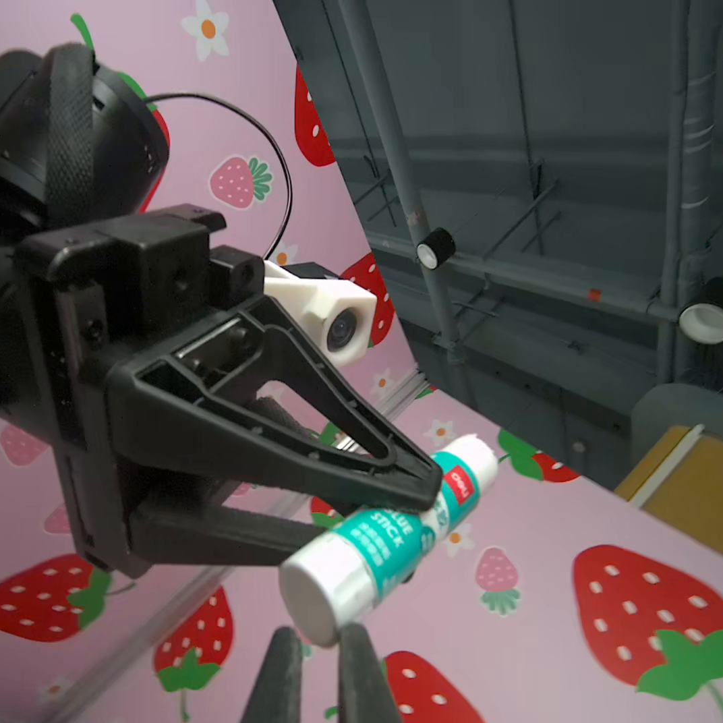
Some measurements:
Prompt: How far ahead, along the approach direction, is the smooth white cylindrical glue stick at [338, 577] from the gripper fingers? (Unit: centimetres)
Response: 0.5 centimetres.

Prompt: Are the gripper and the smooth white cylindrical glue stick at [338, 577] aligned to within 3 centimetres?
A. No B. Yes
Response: B. Yes

